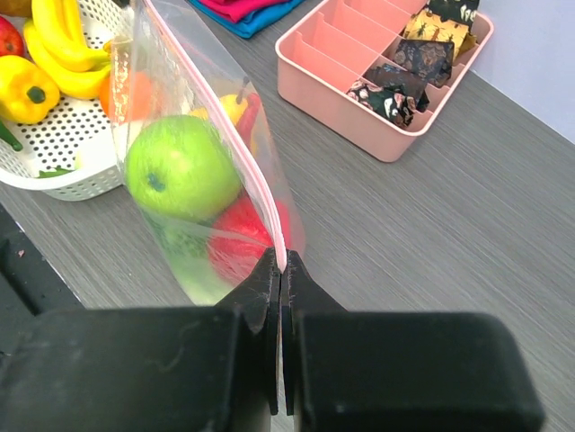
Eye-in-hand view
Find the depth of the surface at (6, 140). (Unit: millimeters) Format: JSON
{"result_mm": 418}

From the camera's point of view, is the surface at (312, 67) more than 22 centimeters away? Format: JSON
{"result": true}

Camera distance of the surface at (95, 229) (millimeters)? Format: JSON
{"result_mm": 430}

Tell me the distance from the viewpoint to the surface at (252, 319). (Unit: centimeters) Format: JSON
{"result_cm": 7.6}

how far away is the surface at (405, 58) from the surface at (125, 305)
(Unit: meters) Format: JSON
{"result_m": 0.500}

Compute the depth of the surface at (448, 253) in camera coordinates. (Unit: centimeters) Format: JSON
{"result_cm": 47.5}

